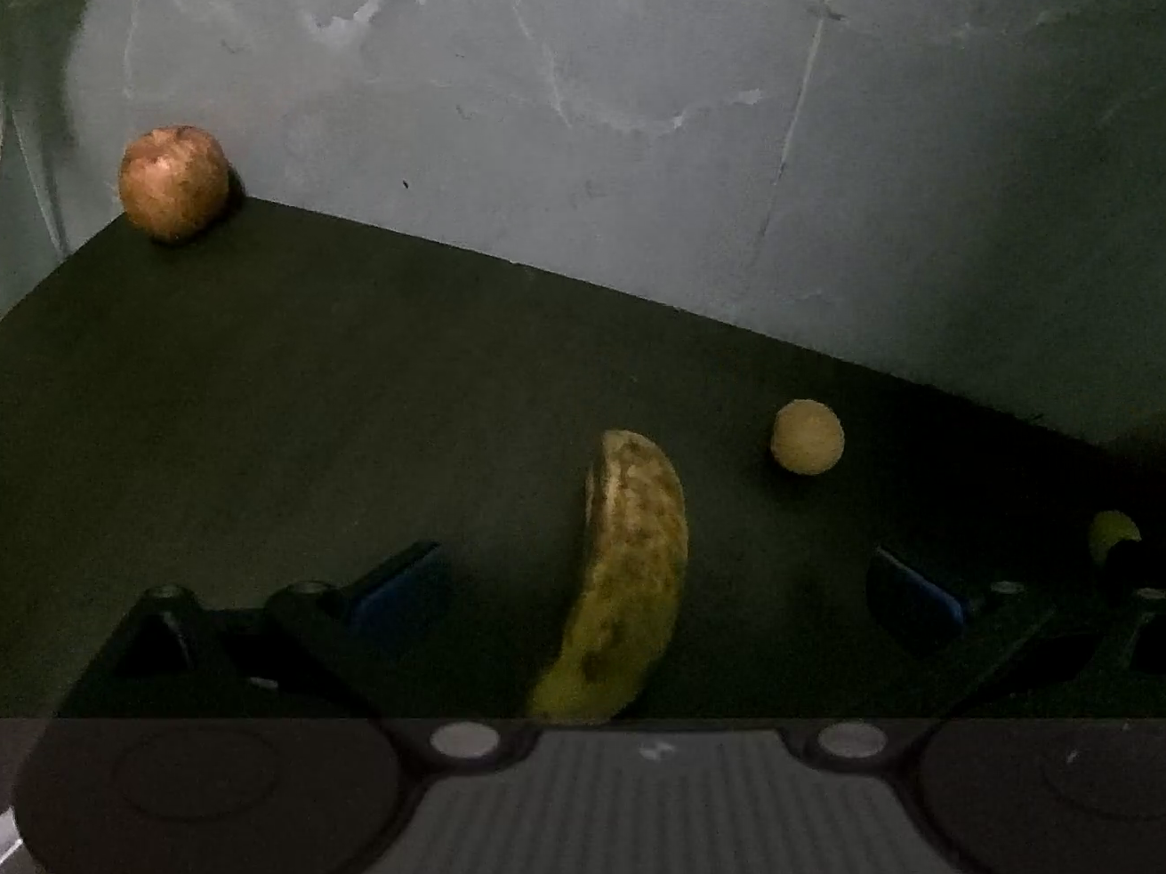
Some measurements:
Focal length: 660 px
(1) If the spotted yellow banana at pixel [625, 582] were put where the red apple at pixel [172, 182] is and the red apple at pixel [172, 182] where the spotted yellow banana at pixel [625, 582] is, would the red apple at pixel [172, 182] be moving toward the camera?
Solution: yes
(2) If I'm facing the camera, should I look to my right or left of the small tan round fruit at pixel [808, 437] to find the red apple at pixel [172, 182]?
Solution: right
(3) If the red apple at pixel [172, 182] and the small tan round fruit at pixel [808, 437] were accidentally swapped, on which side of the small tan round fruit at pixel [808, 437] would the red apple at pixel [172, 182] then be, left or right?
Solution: right
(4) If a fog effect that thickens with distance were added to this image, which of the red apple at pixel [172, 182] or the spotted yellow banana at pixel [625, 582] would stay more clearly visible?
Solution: the spotted yellow banana
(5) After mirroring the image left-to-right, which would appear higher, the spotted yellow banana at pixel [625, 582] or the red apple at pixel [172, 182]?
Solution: the red apple
